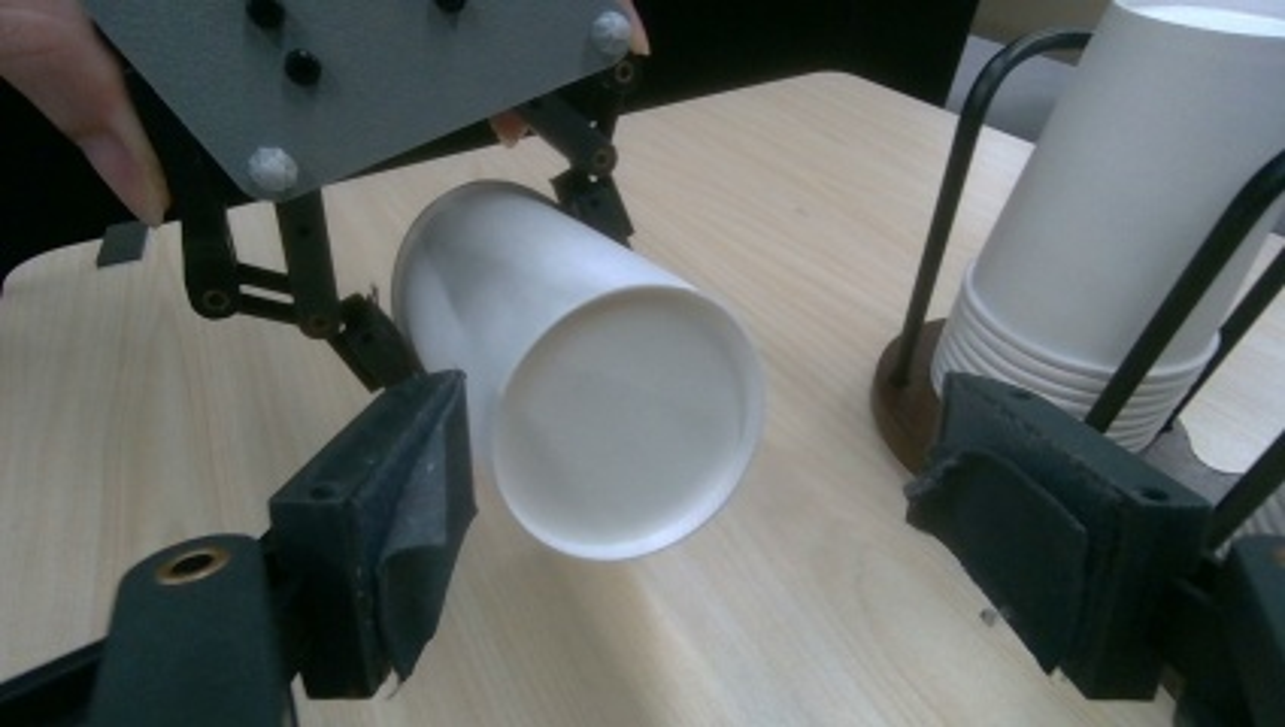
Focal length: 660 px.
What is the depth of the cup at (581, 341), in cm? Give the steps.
Actual size: about 4.6 cm
Opposite edges: (498, 483), (632, 257)
Size in pixels = sqrt((632 - 498)^2 + (483 - 257)^2) = 263 px
Distance = focal length * actual size / size in pixels = 660 * 4.6 / 263 = 11.5 cm
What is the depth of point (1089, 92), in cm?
17.2
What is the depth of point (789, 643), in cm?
18.5
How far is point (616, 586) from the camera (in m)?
0.200
